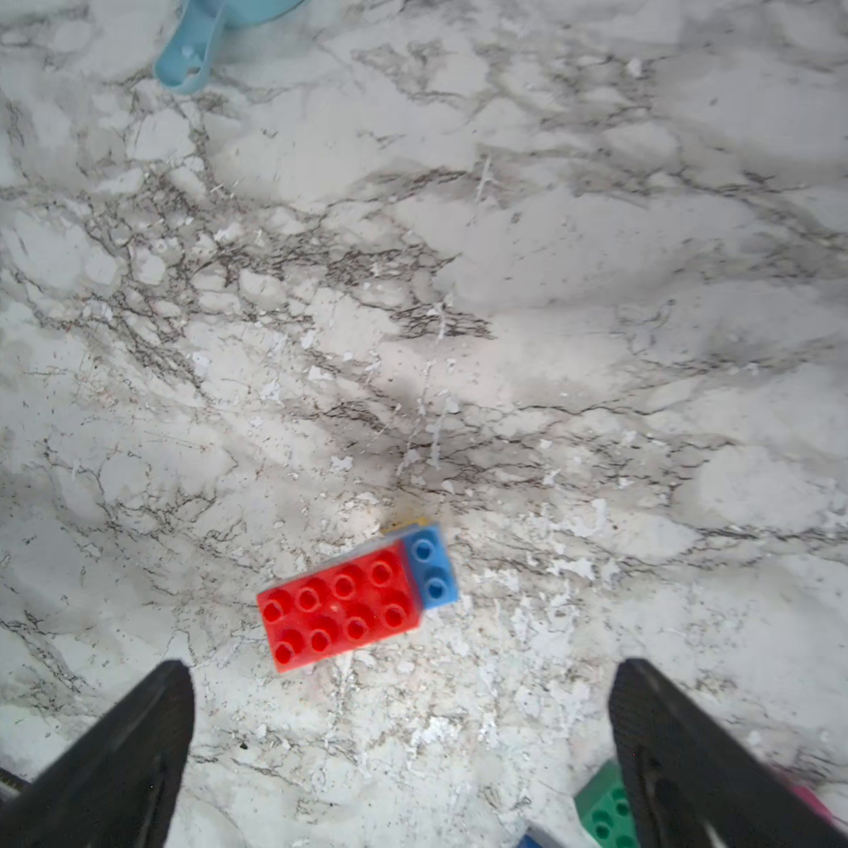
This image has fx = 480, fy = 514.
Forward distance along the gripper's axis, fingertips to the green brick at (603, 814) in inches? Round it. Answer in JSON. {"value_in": 3}
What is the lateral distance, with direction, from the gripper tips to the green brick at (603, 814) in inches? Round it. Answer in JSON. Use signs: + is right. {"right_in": 5}
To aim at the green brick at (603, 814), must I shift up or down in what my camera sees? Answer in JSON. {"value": "down"}
